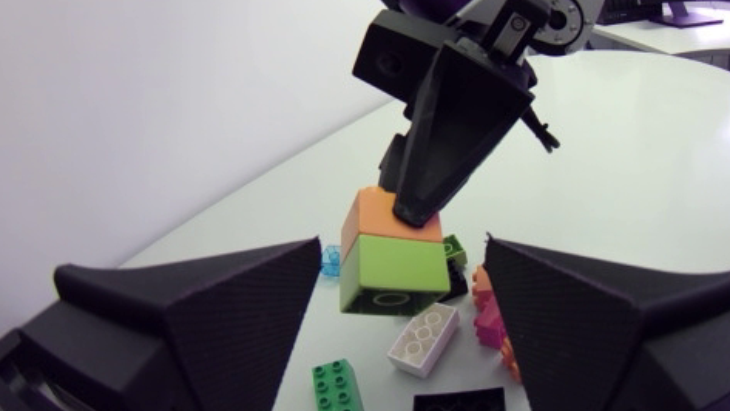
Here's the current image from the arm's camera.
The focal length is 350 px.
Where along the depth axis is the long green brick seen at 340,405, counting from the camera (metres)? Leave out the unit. 0.240
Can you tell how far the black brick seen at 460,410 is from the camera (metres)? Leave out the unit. 0.208
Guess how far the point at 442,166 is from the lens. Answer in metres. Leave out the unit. 0.133
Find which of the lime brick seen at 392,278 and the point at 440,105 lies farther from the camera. point at 440,105
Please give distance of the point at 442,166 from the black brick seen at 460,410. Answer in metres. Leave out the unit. 0.180
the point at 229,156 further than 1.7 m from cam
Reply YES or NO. NO
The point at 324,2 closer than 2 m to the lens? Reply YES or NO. YES
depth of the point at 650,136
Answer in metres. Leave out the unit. 0.386
